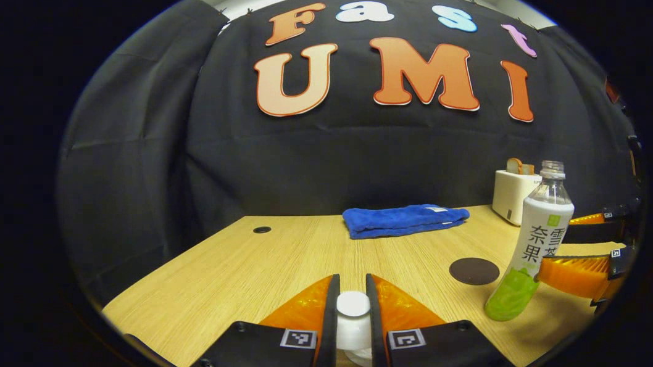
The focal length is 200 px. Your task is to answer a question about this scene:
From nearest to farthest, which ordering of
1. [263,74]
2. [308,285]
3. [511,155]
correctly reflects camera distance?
[308,285] < [511,155] < [263,74]

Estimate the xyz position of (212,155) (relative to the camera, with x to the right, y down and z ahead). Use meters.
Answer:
(-0.474, -0.133, 0.711)

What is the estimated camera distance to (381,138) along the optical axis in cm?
60.3

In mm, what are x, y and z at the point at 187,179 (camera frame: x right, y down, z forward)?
(-602, -26, 697)

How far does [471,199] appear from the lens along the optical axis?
0.56 metres

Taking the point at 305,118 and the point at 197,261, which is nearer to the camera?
the point at 197,261

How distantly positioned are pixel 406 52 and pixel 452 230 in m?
0.69

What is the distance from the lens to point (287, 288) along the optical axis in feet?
0.96

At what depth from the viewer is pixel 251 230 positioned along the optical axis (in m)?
0.59

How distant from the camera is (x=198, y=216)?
76.4 centimetres

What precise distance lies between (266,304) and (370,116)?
2.057 feet

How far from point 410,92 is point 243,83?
0.63 metres

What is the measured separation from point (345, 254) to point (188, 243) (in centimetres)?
66.1

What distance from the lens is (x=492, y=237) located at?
1.146 ft

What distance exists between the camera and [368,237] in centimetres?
49.6

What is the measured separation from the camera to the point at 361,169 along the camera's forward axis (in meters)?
0.64

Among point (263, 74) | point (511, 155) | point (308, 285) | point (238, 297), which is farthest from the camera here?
point (263, 74)

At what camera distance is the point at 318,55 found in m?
0.59

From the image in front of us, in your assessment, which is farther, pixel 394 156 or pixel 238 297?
pixel 394 156

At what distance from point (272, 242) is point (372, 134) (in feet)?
1.56

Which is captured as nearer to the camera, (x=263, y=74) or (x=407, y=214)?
(x=407, y=214)

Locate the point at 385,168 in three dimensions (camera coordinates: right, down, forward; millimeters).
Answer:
(190, -56, 619)

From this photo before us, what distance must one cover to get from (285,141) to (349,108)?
252mm
